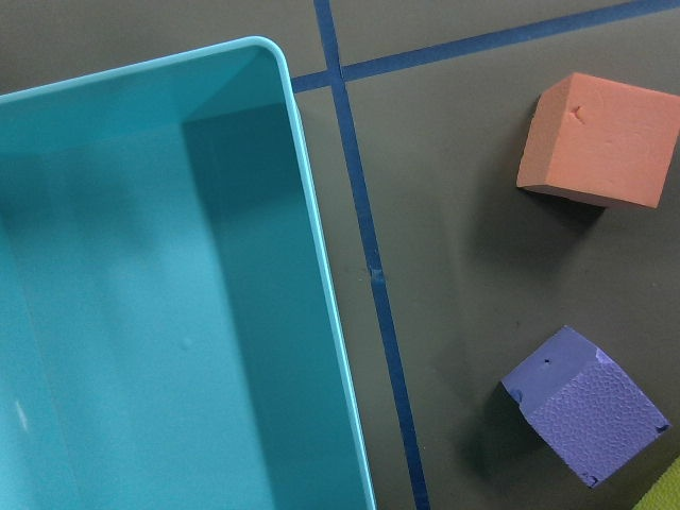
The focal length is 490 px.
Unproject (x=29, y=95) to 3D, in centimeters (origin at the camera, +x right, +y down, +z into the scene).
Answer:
(-14.8, -7.7, 23.4)

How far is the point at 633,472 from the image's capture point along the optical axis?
0.349 m

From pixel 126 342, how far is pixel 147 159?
13.1cm

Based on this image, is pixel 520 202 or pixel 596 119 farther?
pixel 520 202

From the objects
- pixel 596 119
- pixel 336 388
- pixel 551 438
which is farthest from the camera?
pixel 336 388

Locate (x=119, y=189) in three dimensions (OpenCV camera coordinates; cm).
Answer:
(-15.3, -4.7, 34.2)

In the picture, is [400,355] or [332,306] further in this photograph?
[400,355]

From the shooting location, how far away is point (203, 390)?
0.357 meters

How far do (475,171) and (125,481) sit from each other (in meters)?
0.340

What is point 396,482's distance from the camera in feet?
1.180

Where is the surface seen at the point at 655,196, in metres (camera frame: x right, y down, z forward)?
(0.171, -0.034, 0.267)

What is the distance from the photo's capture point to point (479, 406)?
1.144 ft

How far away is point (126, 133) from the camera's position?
334 mm

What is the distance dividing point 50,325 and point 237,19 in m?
0.252

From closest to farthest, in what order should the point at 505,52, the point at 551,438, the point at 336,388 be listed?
1. the point at 551,438
2. the point at 505,52
3. the point at 336,388

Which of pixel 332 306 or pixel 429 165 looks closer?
pixel 332 306

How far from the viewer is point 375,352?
1.141 feet

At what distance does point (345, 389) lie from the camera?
251 mm

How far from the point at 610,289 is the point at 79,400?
1.263 feet

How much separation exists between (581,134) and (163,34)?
268mm

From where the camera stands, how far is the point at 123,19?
32.8 centimetres

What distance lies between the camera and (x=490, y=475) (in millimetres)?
355

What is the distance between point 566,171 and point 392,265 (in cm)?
12.3
